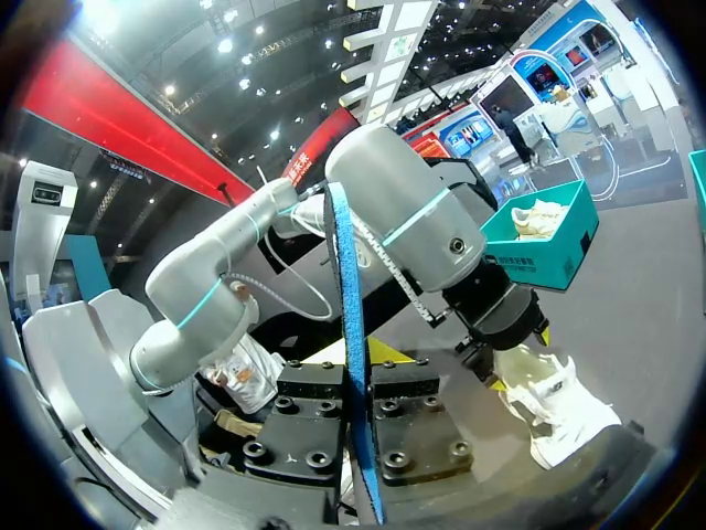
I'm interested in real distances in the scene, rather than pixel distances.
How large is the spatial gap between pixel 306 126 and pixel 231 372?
6.412 metres

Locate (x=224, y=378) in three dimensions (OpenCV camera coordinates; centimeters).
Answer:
(-67.7, 63.0, 92.6)

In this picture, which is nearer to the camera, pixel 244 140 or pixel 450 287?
pixel 450 287

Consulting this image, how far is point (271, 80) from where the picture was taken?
386.8cm

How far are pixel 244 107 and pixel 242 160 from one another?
1641 millimetres

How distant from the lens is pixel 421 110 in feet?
21.182

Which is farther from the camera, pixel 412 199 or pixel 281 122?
pixel 281 122

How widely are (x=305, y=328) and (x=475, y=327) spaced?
2.630 metres

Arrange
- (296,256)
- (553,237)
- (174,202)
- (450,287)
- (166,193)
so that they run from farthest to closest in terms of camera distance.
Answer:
(174,202)
(166,193)
(296,256)
(553,237)
(450,287)

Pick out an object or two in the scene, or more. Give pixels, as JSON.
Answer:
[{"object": "shoe", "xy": [557, 403]}, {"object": "insole", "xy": [353, 320]}]

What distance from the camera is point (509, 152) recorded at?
4953 mm

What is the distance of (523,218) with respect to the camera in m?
0.639

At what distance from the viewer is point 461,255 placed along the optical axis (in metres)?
0.208

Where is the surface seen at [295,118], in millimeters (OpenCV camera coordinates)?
(-1680, -3627, 5360)

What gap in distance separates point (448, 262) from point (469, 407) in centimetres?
33.5

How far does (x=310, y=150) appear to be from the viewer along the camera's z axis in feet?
18.923

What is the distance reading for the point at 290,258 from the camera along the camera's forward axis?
2.676m

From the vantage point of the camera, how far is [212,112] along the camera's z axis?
3.648 metres
